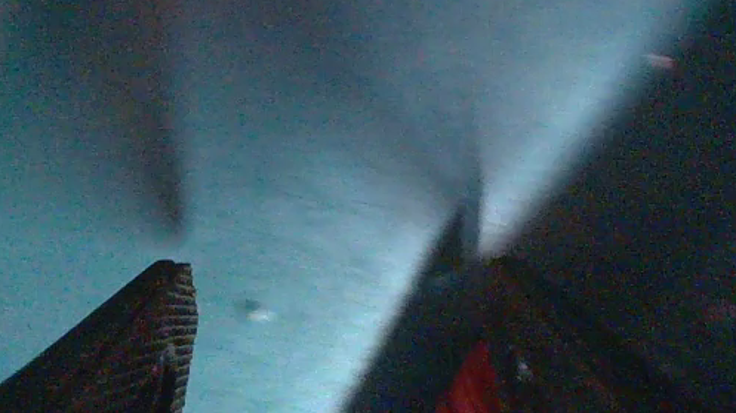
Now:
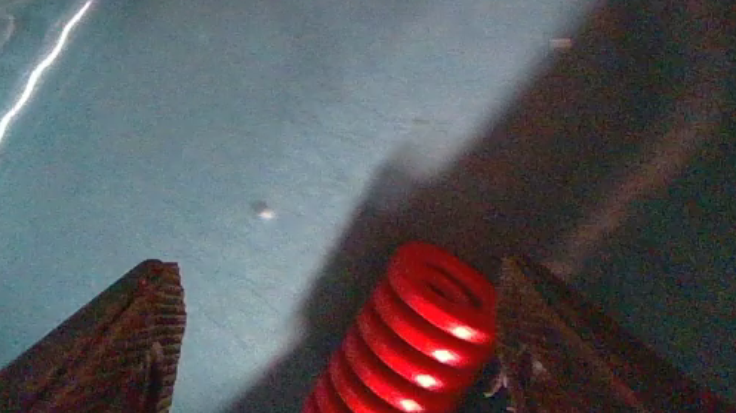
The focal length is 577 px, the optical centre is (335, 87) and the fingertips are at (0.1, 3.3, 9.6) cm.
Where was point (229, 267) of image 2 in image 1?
[218, 385]
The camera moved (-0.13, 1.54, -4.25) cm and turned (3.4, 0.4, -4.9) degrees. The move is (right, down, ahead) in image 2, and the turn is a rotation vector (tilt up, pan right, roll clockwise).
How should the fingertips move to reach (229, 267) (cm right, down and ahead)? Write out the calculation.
In image 1: (218, 385)
Lens distortion: small
Without the rotation = (218, 385) rotated by (-3.4, -0.4, 4.9) degrees = (182, 418)
Shift in y = 418 - 267 = 151 px
Pixels from centre = 418 - 87 = 331 px
Depth = (focal length * move down - pixels from centre * move ahead) / shift = (577 * 1.54 - 331 * (-4.25)) / 151 = (888.58 - (-1406.75)) / 151 = 2295.33 / 151 = 15.2 cm
Right of the camera = (x - centre x) * depth / focal length = (229 - 335) * 15.2 / 577 = -2.8 cm
Down from the camera = (y - centre y) * depth / focal length = (267 - 87) * 15.2 / 577 = 4.7 cm
From the fingertips = (right, down, depth) - fingertips = (-2.8, 4.7, 15.2) - (0.1, 3.3, 9.6) = (-2.9, 1.4, 5.6) cm
Between the fingers? no
